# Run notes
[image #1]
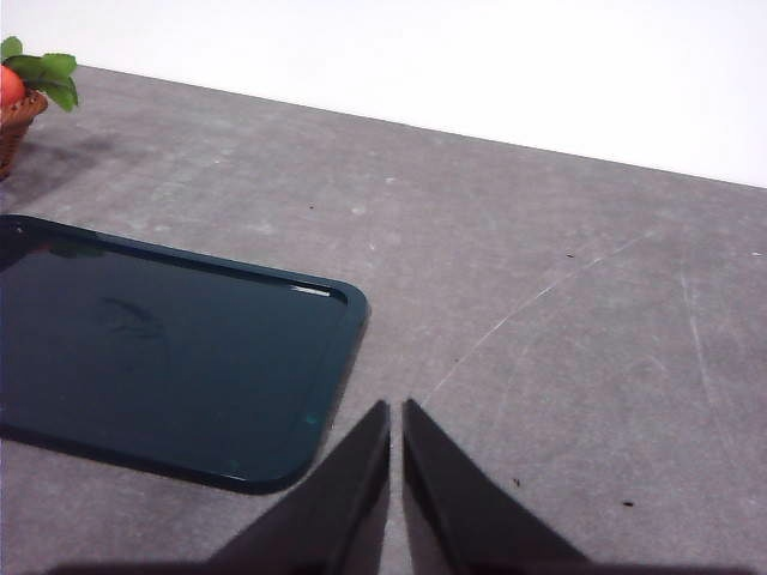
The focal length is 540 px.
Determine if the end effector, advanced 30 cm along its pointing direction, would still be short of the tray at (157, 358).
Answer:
Nope.
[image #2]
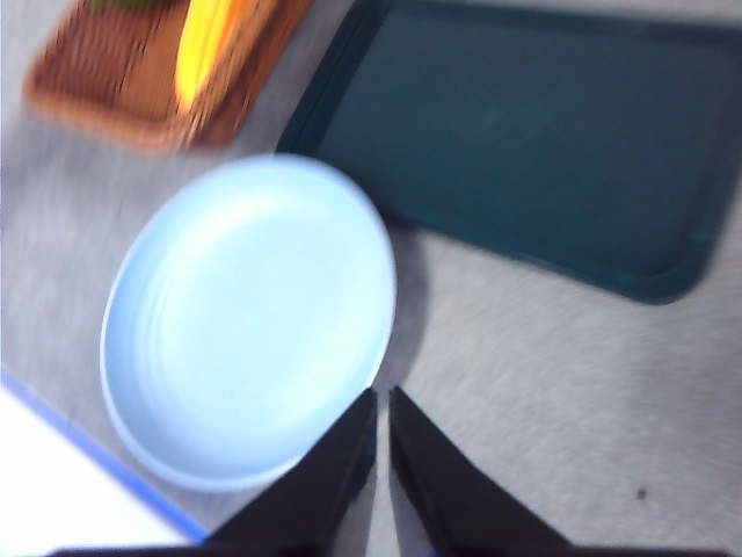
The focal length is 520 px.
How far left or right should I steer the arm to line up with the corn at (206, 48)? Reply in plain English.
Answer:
Probably 11.5 cm left.
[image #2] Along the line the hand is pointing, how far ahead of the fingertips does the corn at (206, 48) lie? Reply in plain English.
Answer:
27.4 cm from the fingertips.
